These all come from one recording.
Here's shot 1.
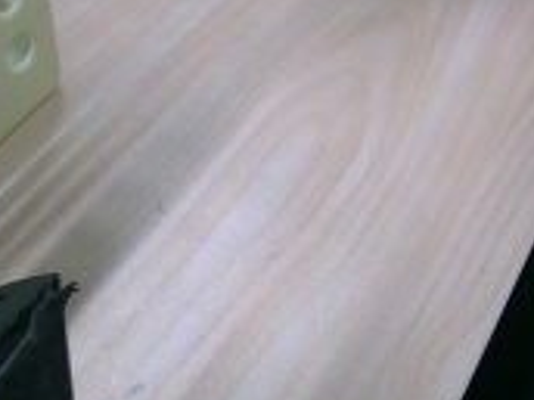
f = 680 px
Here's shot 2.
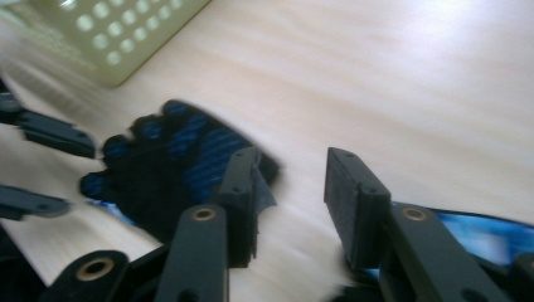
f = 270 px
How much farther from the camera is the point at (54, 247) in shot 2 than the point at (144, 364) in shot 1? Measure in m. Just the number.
0.030

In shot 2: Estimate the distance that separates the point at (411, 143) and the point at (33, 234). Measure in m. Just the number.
0.242

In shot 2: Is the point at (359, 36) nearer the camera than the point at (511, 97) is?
No

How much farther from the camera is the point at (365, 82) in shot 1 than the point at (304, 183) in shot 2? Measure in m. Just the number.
0.035

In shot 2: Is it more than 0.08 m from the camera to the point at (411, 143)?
Yes

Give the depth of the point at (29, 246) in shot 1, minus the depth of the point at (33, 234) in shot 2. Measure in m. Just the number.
-0.024

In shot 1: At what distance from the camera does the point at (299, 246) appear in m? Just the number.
0.159

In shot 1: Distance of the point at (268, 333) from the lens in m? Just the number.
0.145

